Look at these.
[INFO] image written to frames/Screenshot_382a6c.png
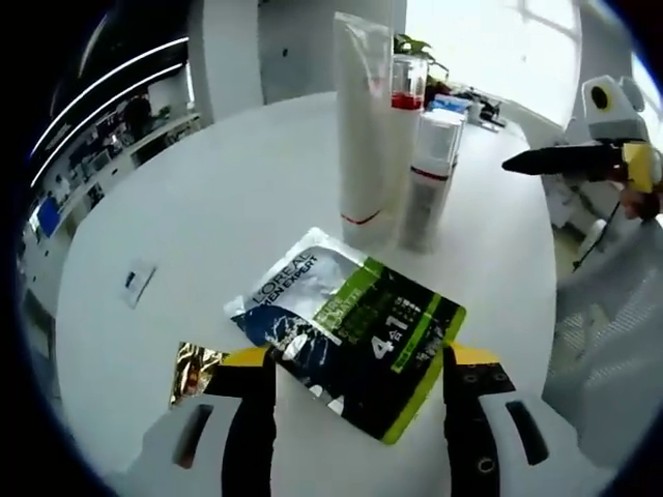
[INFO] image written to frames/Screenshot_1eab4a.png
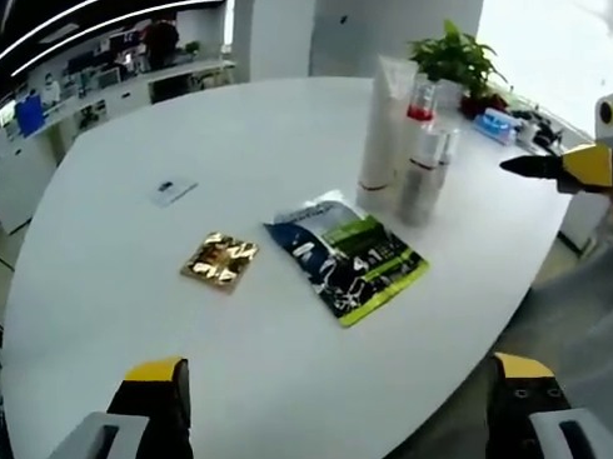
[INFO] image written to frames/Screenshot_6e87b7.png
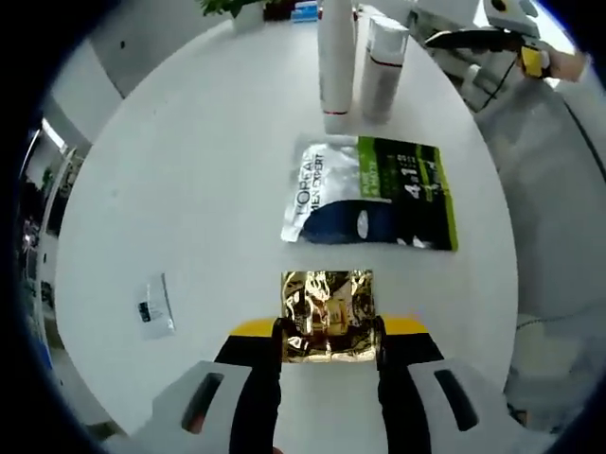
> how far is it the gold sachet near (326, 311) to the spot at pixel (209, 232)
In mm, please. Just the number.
128
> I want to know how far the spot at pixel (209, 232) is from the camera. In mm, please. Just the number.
167
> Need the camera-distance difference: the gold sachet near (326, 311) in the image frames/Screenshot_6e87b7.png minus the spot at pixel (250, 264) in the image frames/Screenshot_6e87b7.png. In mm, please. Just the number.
-35
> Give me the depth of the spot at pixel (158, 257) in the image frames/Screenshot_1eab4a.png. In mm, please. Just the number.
257
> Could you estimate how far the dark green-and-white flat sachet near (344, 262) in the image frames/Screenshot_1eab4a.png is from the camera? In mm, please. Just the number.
253
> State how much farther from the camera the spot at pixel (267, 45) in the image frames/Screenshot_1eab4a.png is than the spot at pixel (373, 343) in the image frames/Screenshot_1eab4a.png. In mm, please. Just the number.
1988
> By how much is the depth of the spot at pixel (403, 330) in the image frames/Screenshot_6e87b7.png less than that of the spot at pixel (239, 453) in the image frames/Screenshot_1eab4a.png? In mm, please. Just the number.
45
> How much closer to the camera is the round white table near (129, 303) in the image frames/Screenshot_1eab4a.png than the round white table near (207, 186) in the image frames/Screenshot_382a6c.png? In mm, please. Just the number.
83
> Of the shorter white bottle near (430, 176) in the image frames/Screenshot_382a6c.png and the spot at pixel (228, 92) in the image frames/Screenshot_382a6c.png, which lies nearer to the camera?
shorter white bottle near (430, 176) in the image frames/Screenshot_382a6c.png
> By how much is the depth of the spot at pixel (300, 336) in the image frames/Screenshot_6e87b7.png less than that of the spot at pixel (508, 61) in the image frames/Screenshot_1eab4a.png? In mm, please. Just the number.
1204
